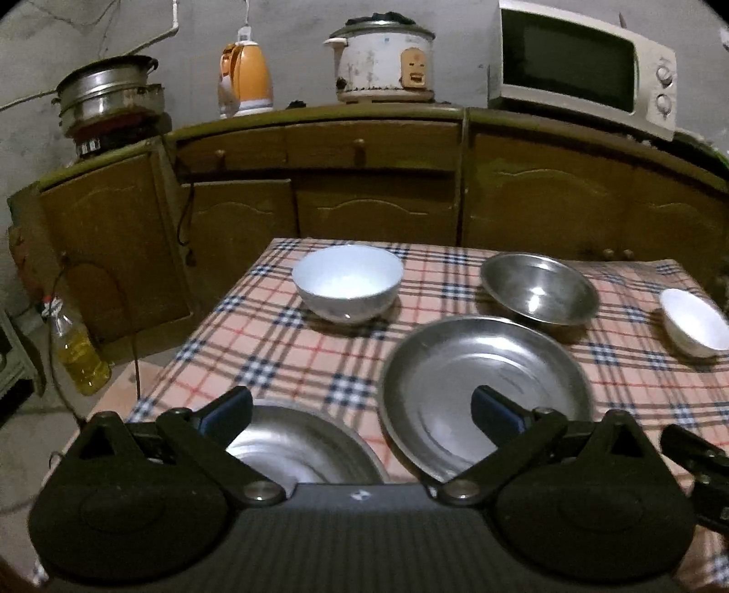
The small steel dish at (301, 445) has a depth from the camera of 26.8 centimetres.
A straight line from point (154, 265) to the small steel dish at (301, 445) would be 88.6 centimetres long.
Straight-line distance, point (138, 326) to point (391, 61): 107.8 centimetres.
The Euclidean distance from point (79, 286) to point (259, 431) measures 93.8 centimetres.
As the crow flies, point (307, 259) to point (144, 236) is 72.1 centimetres.
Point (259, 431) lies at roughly 27.2 centimetres from the camera.
